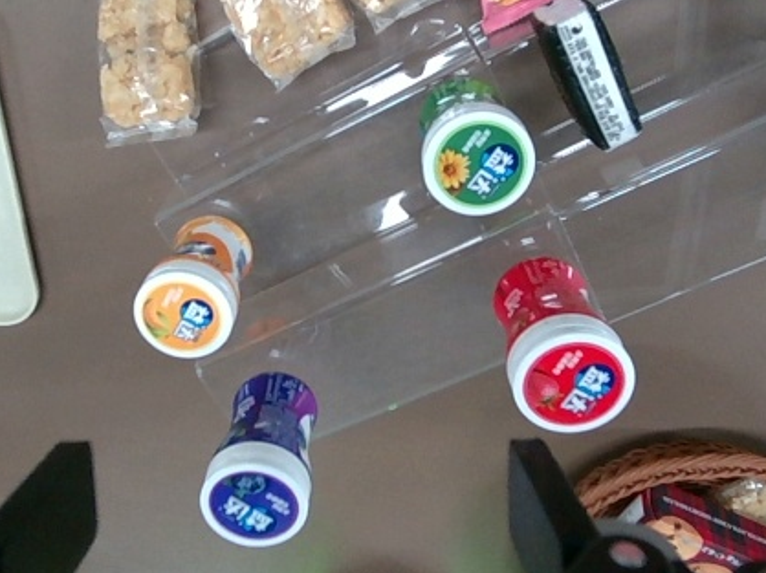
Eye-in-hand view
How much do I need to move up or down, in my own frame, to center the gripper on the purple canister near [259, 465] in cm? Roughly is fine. down 10
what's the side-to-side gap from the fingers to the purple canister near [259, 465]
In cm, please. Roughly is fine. left 4
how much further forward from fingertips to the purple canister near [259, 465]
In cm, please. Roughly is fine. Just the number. 18
